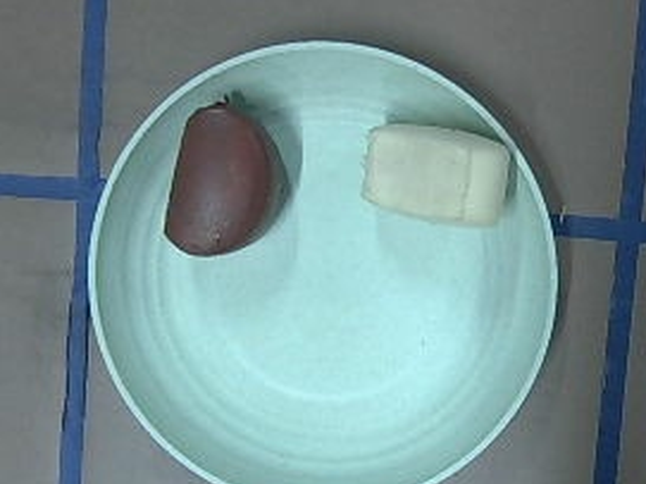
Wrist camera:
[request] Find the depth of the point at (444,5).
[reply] ~48.3 centimetres
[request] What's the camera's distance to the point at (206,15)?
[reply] ~50.0 centimetres
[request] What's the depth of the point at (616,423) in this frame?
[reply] ~47.7 centimetres
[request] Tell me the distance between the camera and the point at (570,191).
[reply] ~47.7 centimetres
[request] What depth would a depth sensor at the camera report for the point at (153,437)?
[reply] ~48.3 centimetres
